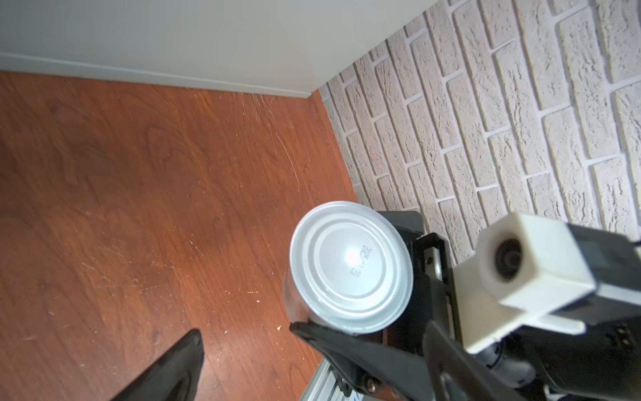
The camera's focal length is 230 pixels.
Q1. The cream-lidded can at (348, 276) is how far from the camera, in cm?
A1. Approx. 13.1 cm

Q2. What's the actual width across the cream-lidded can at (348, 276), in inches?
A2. Approx. 3.0 in

